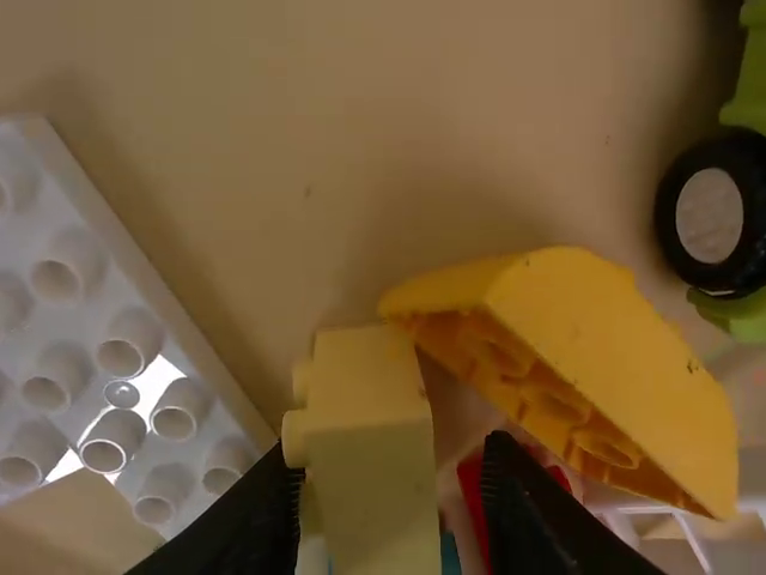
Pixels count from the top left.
Input: Which way does the orange-yellow sloped block located at x=548, y=330 travel if it's shoved inward, toward the photo's middle, right or left?
Output: Left.
Input: In the camera image, does the black-rimmed wheel fail to be on the gripper's right?
Output: No.
Input: Suppose the robot wants the orange-yellow sloped block located at x=548, y=330 to leave its view as fast as possible. Should it rotate the camera right or left?
Output: Left.
Input: If the yellow block located at x=360, y=436 and the black-rimmed wheel traded places in a tray, with the black-rimmed wheel moving to where the yellow block located at x=360, y=436 is, which way in the image would the black-rimmed wheel move, right or left?
Output: Left.
Input: Using screen coordinates where y increases downward, is the dy needed to move a cursor from the black-rimmed wheel to the orange-yellow sloped block located at x=548, y=330 negative or positive?
Output: Positive.
